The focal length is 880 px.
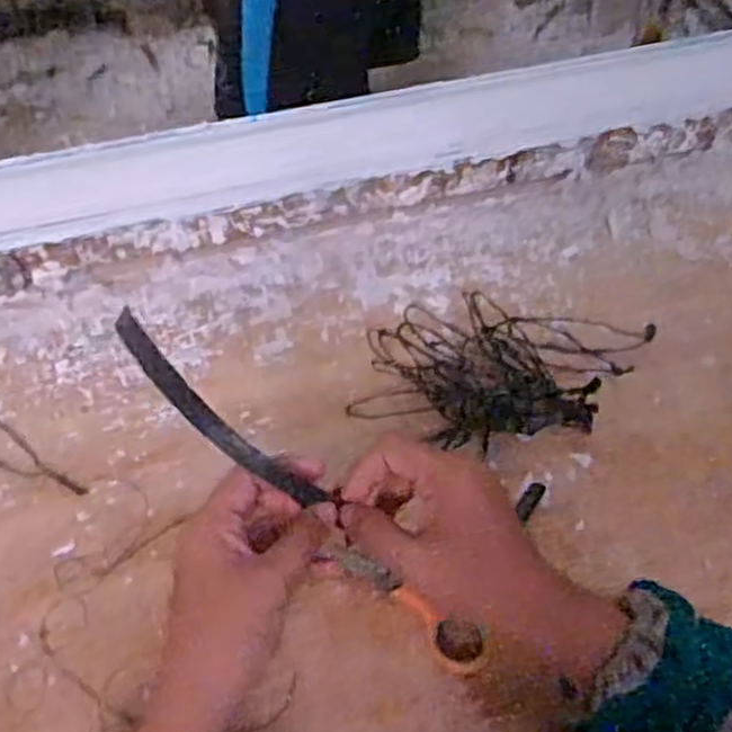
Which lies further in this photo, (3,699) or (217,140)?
(217,140)

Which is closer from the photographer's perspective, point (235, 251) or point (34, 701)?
point (34, 701)

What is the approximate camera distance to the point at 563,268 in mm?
662

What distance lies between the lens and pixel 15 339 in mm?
634

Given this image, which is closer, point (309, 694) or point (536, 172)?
point (309, 694)

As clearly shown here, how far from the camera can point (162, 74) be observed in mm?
2278

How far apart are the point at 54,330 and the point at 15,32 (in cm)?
203.7

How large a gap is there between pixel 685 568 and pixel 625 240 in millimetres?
285

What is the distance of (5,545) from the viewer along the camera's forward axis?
52.9cm

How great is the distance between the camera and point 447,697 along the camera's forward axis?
44.7cm

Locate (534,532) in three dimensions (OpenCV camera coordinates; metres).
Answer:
(0.101, 0.099, 0.517)

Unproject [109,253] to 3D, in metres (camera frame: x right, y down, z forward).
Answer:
(-0.188, -0.083, 0.667)

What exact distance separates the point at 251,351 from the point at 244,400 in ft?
0.137

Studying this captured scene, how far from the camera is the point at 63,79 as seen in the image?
2.355 m

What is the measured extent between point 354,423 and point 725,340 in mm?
276

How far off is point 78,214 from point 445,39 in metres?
2.167

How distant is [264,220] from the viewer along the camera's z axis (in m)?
0.686

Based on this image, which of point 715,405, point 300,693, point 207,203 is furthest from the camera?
point 207,203

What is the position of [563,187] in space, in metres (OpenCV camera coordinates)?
(0.165, -0.148, 0.718)

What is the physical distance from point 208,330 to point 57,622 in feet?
0.728

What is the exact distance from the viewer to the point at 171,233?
0.660 meters

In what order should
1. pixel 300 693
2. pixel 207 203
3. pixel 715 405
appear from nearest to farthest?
pixel 300 693 < pixel 715 405 < pixel 207 203

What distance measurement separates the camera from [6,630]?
49.3 cm
